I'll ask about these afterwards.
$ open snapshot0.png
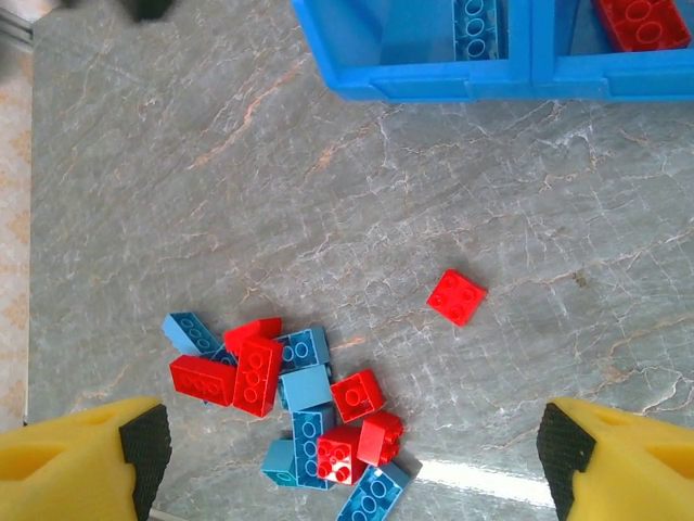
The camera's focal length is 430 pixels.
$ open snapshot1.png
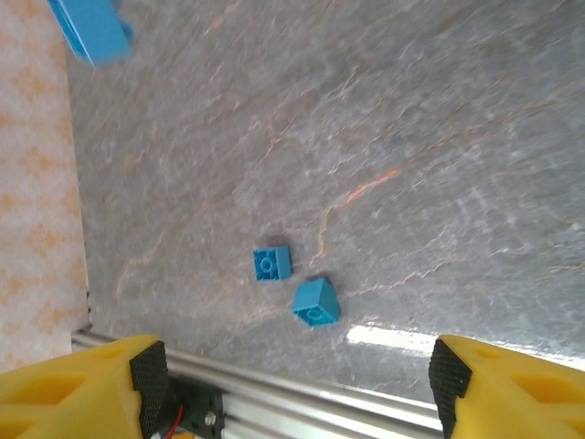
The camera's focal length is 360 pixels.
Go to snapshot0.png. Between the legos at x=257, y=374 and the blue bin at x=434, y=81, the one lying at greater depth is the legos.
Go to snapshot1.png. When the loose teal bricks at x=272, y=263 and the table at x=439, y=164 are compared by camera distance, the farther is the loose teal bricks.
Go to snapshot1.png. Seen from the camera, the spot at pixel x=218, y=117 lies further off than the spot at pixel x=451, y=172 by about 141 millimetres.
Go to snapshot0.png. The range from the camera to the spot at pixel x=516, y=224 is 311 millimetres.
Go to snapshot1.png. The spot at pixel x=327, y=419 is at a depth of 349 millimetres.
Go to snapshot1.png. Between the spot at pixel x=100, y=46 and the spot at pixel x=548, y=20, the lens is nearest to the spot at pixel x=100, y=46.
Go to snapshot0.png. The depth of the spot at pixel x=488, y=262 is 319 millimetres.
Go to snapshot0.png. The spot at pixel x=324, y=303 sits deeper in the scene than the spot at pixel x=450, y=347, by 57 millimetres.
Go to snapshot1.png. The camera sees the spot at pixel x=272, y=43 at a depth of 357 millimetres.
